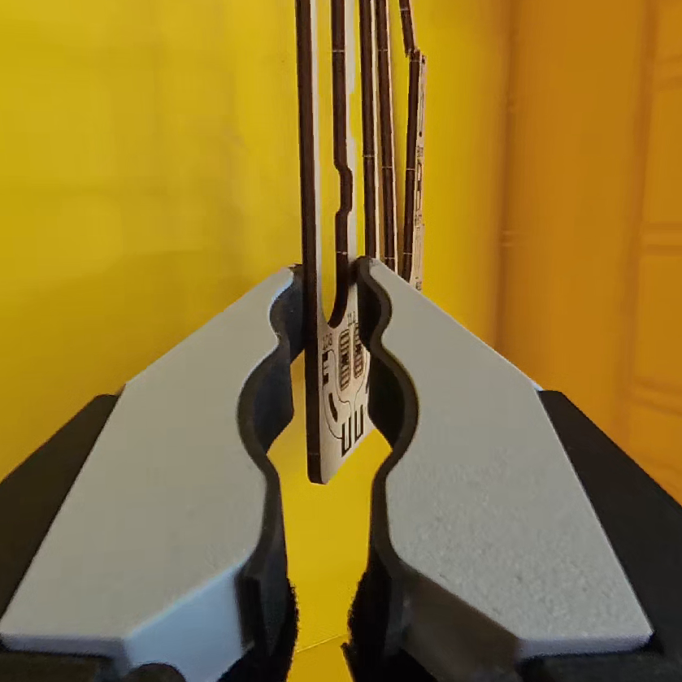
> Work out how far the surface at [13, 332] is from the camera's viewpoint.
150 mm
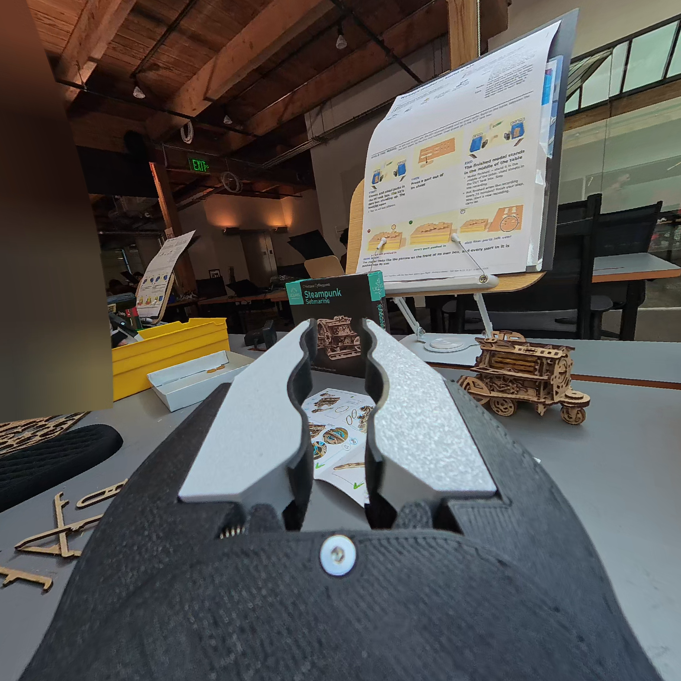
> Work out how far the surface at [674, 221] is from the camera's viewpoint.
3005 mm
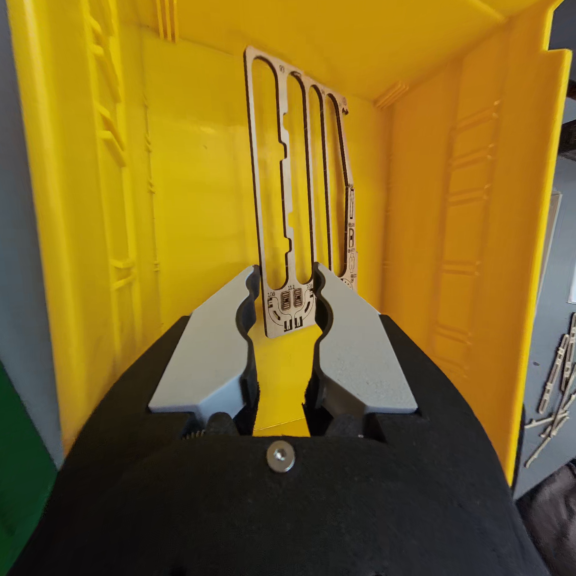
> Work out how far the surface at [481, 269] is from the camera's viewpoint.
153 mm
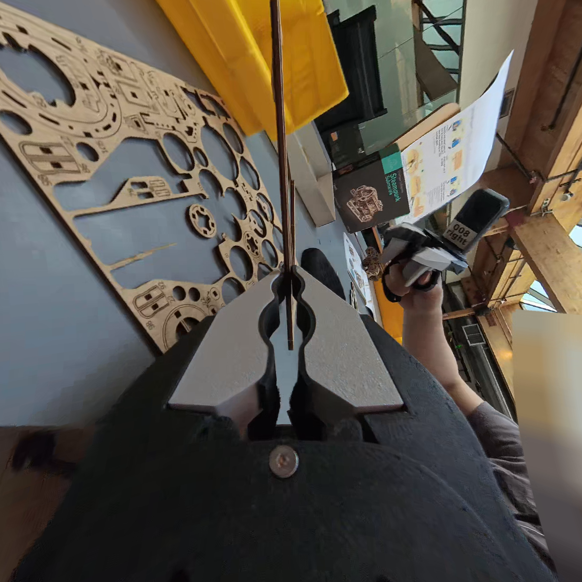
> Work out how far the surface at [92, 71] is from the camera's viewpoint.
109 mm
